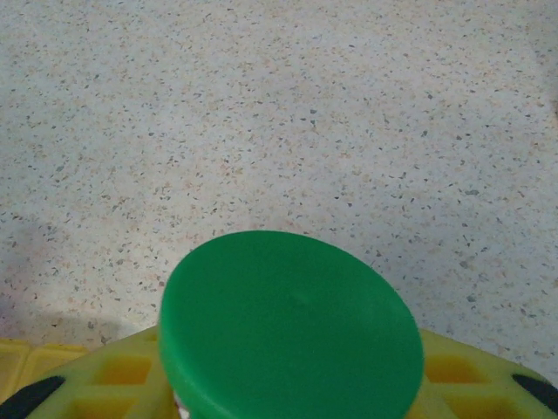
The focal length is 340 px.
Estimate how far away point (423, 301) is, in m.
0.168
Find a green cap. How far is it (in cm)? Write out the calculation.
Position in the image: (282, 327)
Opposite edges: (159, 325), (415, 325)
Span in the image = 415 − 159 = 256 px
Physical span ≈ 3.8 cm
Depth = focal length × physical span ÷ span in the image = 340 × 3.8 ÷ 256 = 5.0 cm
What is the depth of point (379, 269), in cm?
17.6
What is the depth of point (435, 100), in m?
0.223
